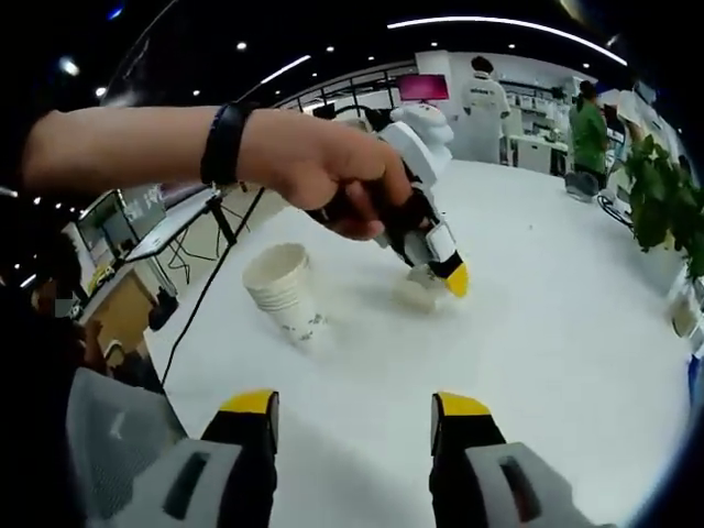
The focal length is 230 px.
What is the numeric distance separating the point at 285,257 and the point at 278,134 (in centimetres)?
15.4

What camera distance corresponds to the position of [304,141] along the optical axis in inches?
4.42

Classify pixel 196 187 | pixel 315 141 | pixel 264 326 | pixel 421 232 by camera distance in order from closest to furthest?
pixel 315 141 < pixel 421 232 < pixel 264 326 < pixel 196 187

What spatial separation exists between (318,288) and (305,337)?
0.12 meters

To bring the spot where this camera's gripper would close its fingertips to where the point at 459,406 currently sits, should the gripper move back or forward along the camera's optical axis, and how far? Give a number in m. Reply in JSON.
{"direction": "back", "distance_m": 0.048}

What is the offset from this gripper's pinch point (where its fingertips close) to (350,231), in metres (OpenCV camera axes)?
(-0.013, -0.094, 0.049)

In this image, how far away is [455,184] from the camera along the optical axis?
61.4 centimetres

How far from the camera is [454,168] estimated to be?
753 millimetres

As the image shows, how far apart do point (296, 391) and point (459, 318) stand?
0.688 ft

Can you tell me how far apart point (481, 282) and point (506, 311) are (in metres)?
0.06

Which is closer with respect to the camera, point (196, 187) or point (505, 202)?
point (505, 202)

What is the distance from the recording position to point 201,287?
1.536 ft

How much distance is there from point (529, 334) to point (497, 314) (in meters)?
0.05

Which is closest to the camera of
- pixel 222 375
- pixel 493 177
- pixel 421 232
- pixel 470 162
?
pixel 421 232

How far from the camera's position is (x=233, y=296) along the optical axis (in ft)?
1.32

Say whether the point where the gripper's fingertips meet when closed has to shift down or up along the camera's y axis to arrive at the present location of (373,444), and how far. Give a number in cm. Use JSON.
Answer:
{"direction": "down", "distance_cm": 9.3}

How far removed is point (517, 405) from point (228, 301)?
1.541 ft

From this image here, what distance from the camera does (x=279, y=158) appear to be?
0.11 m

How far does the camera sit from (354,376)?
23.4cm

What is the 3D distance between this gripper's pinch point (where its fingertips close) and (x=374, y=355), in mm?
127

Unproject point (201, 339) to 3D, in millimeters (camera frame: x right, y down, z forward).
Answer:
(-260, 99, 329)

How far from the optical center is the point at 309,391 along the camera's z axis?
23.0cm

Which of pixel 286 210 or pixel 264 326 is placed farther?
pixel 286 210

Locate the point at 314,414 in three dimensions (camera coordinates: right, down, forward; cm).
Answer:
(-4.0, 13.6, 20.8)

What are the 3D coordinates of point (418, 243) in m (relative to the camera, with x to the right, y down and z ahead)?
(0.054, -0.031, 0.183)

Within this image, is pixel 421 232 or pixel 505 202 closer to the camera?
pixel 421 232

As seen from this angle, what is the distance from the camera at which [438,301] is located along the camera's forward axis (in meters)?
0.29
